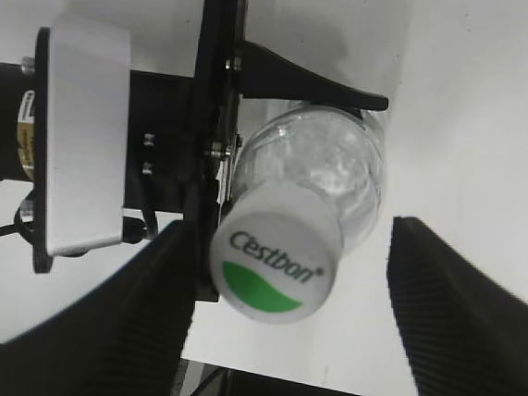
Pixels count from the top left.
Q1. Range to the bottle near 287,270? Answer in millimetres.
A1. 107 mm

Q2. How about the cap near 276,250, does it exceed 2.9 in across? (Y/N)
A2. N

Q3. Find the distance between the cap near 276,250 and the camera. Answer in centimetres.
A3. 10.7 cm

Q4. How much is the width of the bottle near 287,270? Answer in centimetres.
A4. 5.1 cm

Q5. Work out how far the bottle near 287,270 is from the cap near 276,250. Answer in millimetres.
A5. 6 mm

